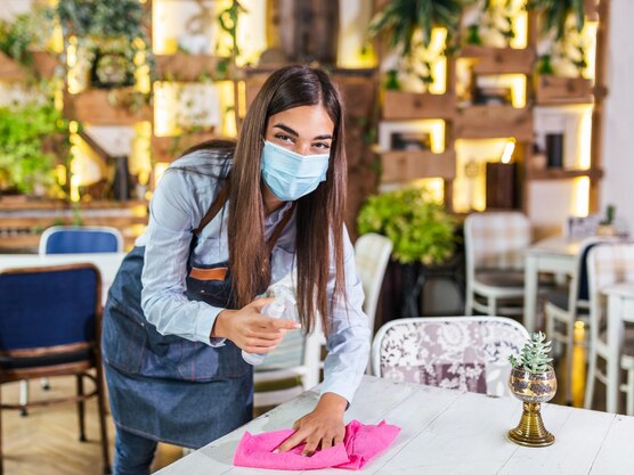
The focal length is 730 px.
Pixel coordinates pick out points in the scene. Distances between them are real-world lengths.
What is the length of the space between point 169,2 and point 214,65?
545 mm

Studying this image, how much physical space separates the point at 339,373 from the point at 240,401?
12.4 inches

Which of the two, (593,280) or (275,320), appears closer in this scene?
(275,320)

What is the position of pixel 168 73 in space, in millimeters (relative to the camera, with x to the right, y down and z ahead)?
(-1026, -1132, 5004)

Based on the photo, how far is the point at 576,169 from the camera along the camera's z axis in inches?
220

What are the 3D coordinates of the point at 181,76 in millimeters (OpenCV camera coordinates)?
(-936, -1114, 5033)

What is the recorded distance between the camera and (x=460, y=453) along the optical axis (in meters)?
1.34

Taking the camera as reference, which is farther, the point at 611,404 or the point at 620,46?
the point at 620,46

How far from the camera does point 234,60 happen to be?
16.5 ft

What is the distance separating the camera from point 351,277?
1677 millimetres

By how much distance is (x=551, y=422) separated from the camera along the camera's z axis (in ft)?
4.91

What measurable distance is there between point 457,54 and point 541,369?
421cm

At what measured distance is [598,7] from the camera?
5.41 metres

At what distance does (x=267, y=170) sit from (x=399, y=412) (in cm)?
58

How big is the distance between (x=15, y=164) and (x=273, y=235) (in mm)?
3736

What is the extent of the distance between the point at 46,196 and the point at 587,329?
3.58 m

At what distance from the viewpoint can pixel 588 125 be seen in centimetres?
559

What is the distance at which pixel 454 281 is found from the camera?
17.4ft

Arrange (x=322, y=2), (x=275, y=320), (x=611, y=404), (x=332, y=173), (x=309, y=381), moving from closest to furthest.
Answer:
(x=275, y=320)
(x=332, y=173)
(x=309, y=381)
(x=611, y=404)
(x=322, y=2)

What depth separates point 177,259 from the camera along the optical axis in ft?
5.04

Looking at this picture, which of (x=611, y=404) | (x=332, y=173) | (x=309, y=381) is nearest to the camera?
(x=332, y=173)

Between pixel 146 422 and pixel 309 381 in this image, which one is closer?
pixel 146 422

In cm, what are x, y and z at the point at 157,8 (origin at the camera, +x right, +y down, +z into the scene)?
(-111, -160, 506)
